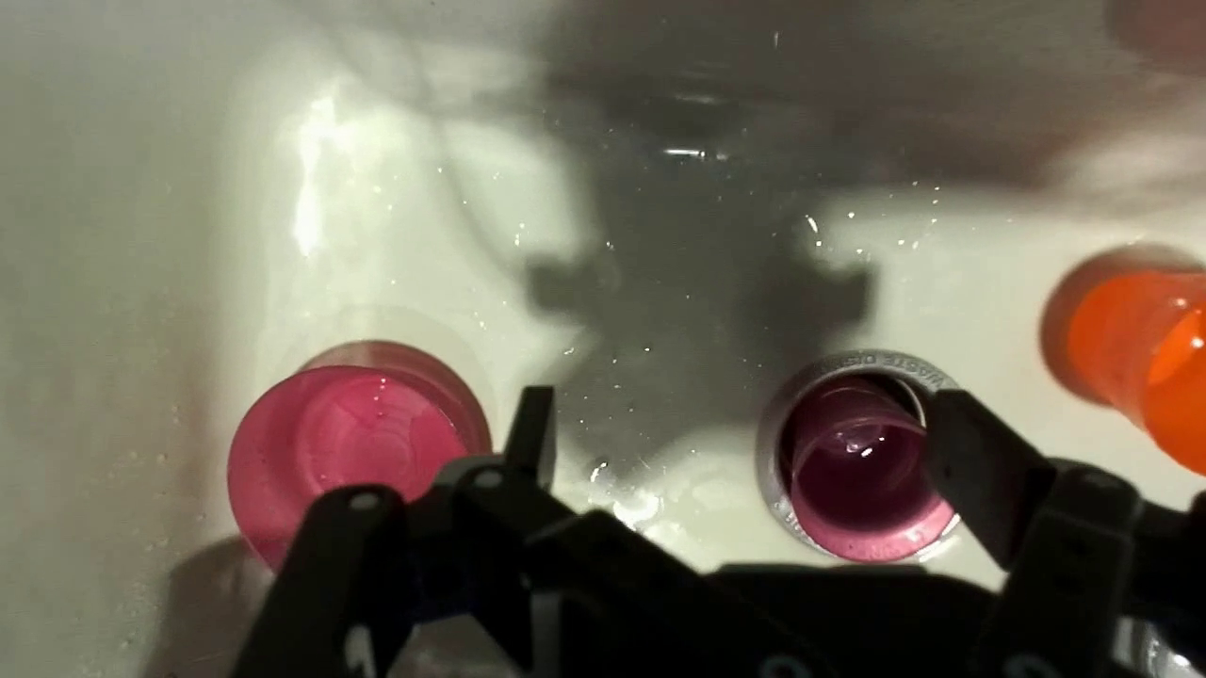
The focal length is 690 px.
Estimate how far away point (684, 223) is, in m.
0.34
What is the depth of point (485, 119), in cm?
33.6
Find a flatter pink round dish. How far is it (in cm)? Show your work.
Location: (345, 427)
Edge pixels: (231, 500), (447, 389)
Apparent size = √((447 − 231)² + (500 − 389)²) = 243 px
Real size ≈ 11.9 cm
Distance = focal length × real size ÷ apparent size = 690 × 11.9 ÷ 243 = 33.8 cm
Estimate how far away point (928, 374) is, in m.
0.34
